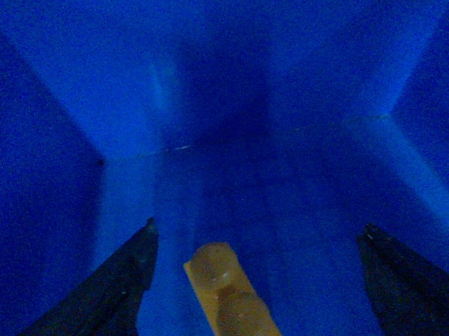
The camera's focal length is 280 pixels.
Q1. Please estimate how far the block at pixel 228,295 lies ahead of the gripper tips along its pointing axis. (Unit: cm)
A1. 2.2 centimeters.

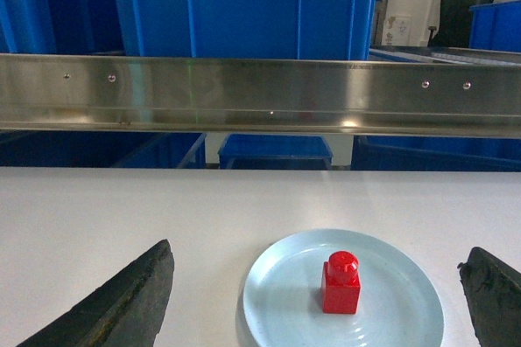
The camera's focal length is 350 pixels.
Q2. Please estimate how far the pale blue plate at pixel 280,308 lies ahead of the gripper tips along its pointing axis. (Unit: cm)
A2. 14.4 centimeters.

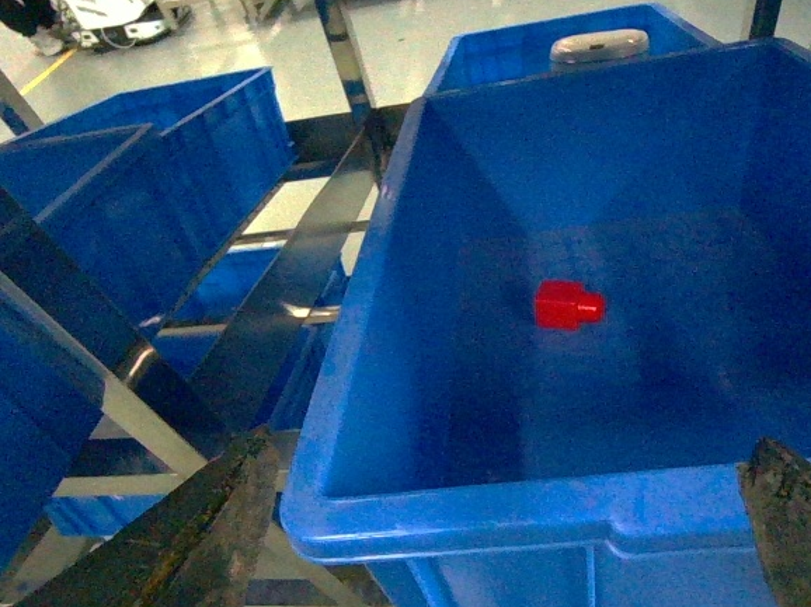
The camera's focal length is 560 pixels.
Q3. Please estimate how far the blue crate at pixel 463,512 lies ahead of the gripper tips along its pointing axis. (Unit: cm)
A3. 5.0 centimeters.

